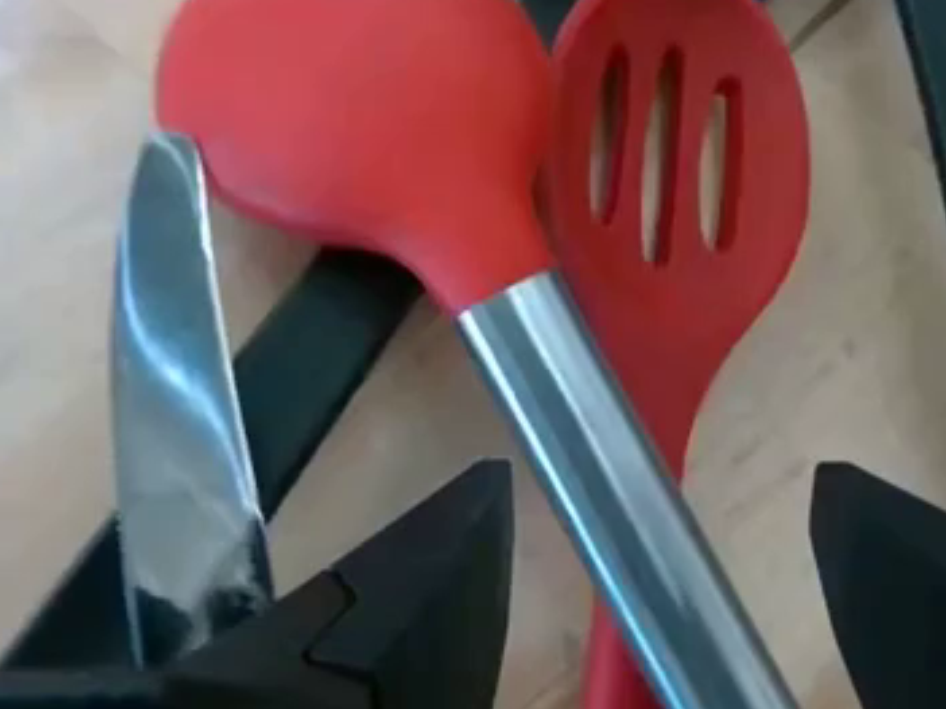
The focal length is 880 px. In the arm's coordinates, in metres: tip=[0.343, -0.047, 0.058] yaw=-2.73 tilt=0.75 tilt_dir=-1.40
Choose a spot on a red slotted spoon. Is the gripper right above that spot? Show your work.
Red slotted spoon: pixel (667, 25)
Going straight down, the gripper lands at: (633, 518)
Offset right in the picture ≈ 0.012 m
Offset up in the picture ≈ 0.100 m
Picture right, in the arm's axes = (cos(yaw), sin(yaw)) = (cos(-2.73), sin(-2.73)) = (-0.916, -0.400)
Picture up, in the arm's axes = (-sin(yaw), cos(yaw)) = (0.400, -0.916)
Move = offset right × picture right + offset up × picture up = 0.012 × (-0.916, -0.400) + 0.100 × (0.400, -0.916) = (0.029, -0.096) m
Target = tip + move = (0.343, -0.047) + (0.029, -0.096) = (0.372, -0.143) m
Distance to move = √(0.029² + (-0.096)²) = 0.100 m
Lined up (within 0.02 m)? 0.100 ≥ 0.02, so no
